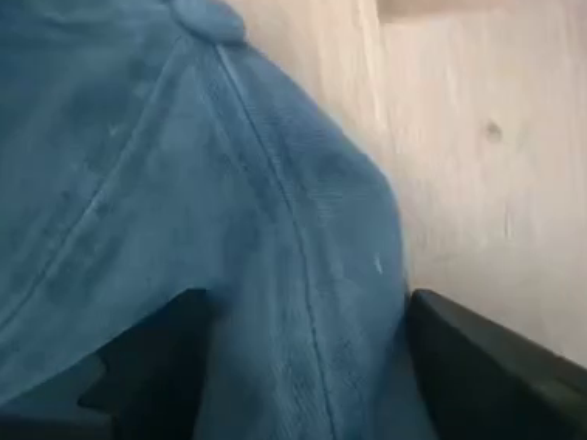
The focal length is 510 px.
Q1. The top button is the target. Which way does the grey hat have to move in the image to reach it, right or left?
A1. right

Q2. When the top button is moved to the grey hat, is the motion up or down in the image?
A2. down

